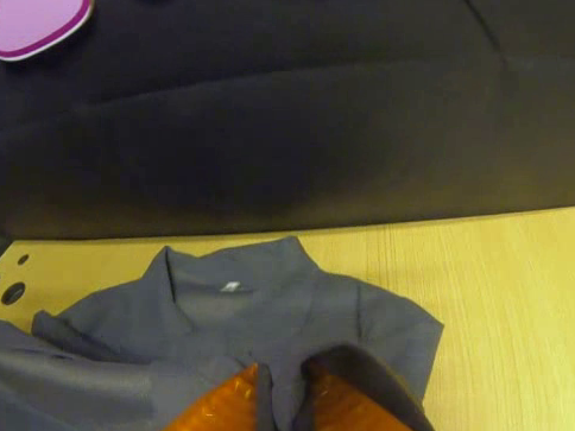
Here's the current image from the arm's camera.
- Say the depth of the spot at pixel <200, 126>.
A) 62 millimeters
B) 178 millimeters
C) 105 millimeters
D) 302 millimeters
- D
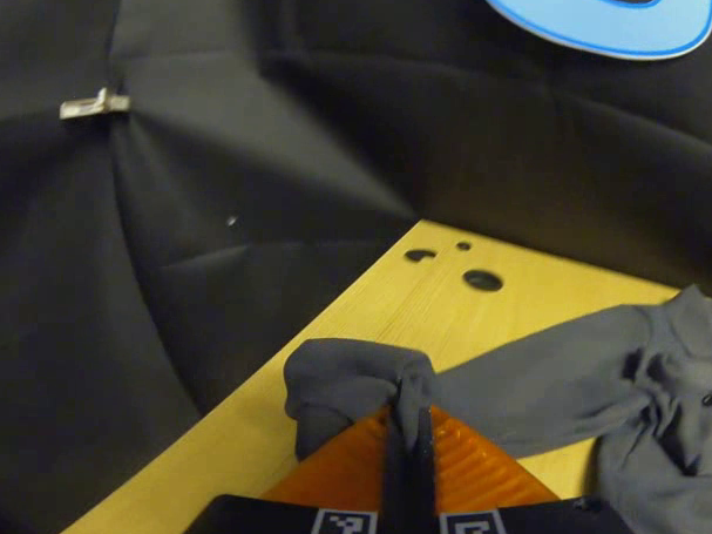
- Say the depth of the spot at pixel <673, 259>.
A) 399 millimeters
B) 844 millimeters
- A
